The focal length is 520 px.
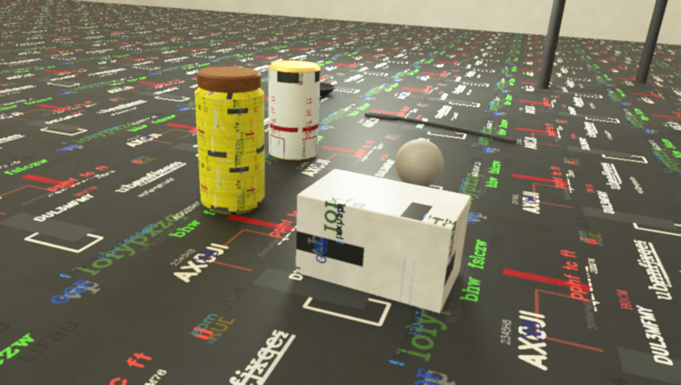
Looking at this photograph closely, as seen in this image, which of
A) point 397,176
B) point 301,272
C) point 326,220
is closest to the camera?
point 326,220

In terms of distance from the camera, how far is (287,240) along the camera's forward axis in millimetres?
476

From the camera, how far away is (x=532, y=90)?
1.273m

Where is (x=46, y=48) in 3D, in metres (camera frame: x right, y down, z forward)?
(-0.867, -0.426, 1.531)

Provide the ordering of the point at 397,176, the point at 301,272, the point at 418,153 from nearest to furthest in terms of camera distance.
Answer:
the point at 301,272, the point at 418,153, the point at 397,176

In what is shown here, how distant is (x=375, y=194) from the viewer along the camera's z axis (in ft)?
1.327

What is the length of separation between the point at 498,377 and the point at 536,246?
0.655 feet

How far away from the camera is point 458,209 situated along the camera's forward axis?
0.384m

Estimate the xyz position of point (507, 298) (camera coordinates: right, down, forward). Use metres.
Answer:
(0.130, 0.083, 0.403)

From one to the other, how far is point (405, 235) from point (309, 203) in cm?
7.8

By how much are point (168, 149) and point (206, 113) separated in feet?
0.820

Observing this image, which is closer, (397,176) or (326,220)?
(326,220)

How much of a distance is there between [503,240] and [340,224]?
192 millimetres

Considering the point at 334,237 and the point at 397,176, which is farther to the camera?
the point at 397,176

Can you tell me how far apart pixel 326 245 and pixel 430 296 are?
0.087 meters

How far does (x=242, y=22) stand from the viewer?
275.1 centimetres

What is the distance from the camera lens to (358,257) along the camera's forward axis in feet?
1.289

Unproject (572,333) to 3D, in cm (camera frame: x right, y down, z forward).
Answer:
(16.4, 10.0, 36.6)

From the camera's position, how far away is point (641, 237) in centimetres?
51.8

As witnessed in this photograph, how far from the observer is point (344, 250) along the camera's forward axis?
0.396 metres

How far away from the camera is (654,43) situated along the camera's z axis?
4.652ft

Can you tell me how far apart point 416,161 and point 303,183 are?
0.442 ft
